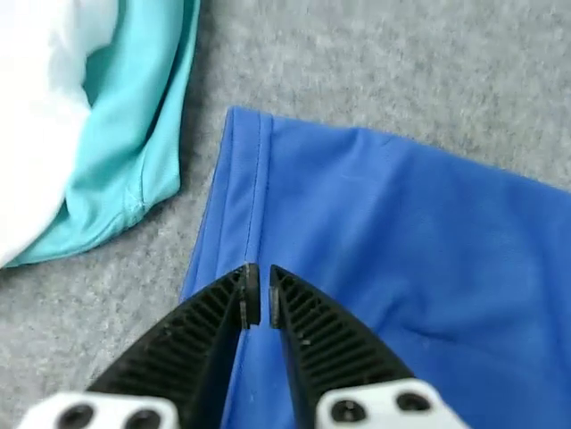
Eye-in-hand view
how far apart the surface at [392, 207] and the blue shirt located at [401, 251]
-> 1.9 cm.
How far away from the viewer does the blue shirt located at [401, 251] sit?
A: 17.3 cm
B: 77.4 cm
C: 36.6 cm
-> A: 17.3 cm
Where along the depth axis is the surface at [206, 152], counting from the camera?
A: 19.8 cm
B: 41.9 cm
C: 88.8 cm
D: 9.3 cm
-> A: 19.8 cm
